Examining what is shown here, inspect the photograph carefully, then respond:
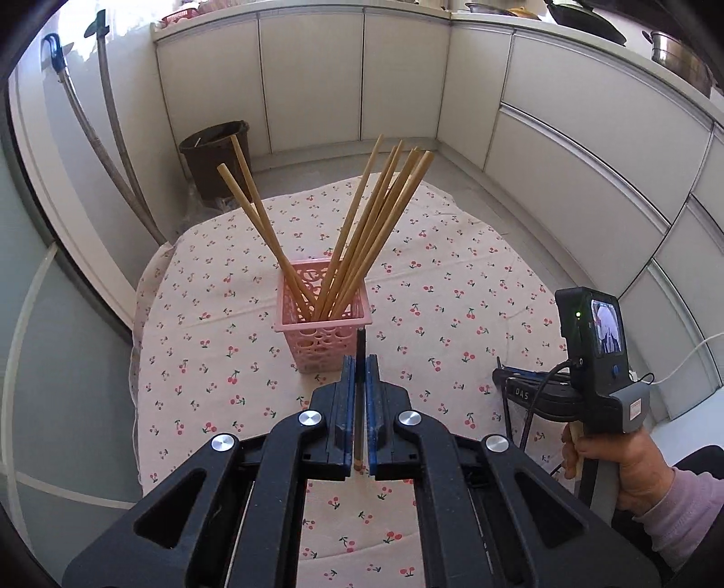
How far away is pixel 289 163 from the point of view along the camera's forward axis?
1120mm

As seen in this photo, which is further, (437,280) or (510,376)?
(437,280)

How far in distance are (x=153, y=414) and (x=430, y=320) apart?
36.9 centimetres

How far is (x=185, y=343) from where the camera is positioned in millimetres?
309

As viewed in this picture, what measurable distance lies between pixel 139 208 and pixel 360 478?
571 millimetres

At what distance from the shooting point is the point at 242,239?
16.69 inches

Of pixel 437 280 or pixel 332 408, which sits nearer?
pixel 332 408

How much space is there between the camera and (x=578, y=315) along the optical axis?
16.1cm

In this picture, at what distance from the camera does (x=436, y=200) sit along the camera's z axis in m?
0.498

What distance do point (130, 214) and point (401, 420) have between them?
78.6 centimetres

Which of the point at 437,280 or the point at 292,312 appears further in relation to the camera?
the point at 437,280

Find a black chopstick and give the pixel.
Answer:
[360, 348]

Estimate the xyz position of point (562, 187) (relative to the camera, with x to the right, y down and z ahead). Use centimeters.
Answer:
(63.1, -34.0, 66.4)

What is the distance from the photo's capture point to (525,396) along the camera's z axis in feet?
0.631

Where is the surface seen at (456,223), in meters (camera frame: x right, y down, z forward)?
(0.166, -0.128, 0.461)

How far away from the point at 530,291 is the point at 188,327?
502mm

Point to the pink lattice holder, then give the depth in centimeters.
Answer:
(322, 337), 23.8 centimeters

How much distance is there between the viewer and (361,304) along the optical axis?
0.780ft

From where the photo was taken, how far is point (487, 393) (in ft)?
0.919

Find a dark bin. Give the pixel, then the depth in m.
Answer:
[215,153], 0.713 m
